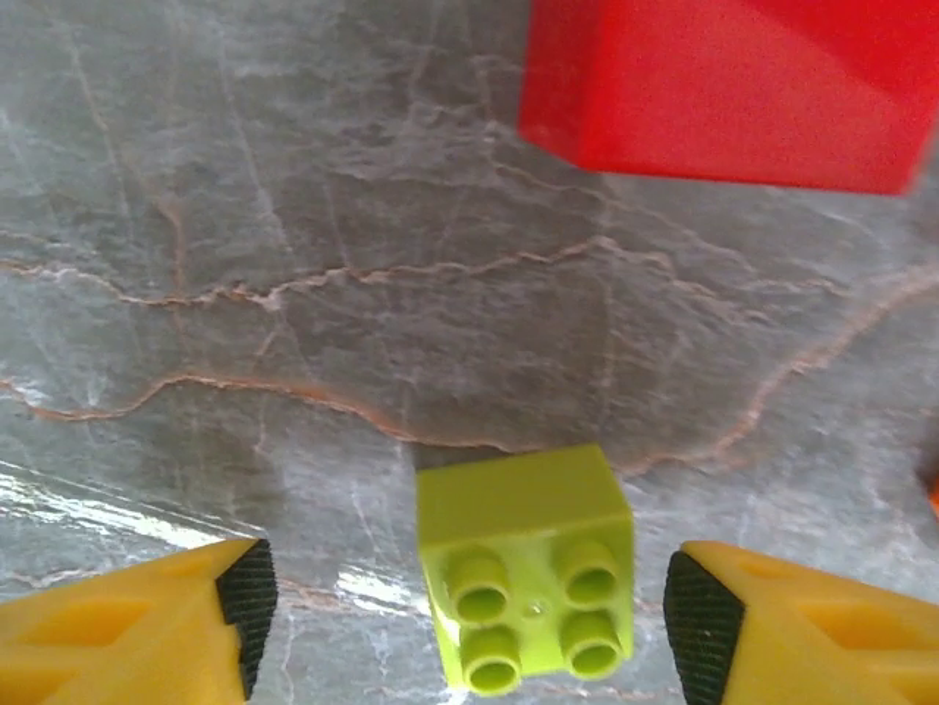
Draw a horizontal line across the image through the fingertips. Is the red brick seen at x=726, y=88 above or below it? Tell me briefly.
The red brick seen at x=726, y=88 appears above the fingertips in the image.
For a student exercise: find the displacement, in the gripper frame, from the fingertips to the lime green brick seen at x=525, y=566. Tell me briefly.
Should be 0.008 metres to the right, 0.007 metres up and 0.006 metres back.
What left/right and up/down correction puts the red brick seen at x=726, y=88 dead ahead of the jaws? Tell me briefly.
Correction is 0.021 metres to the right and 0.071 metres up.
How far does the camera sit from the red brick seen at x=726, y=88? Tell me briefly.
Looks like 0.047 metres.
